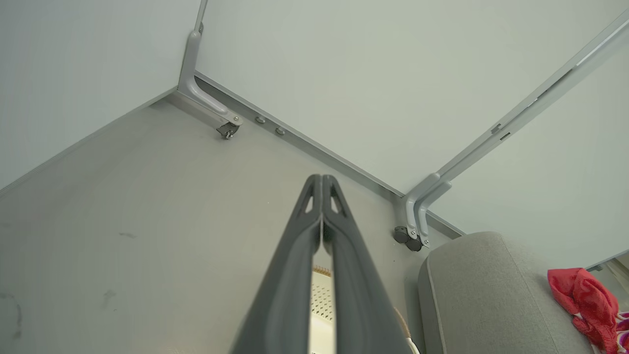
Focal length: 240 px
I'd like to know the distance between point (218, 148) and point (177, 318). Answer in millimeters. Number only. 467
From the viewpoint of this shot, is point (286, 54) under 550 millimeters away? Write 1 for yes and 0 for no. 0
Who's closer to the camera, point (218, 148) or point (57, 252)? point (57, 252)
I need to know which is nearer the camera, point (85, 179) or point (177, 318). point (177, 318)
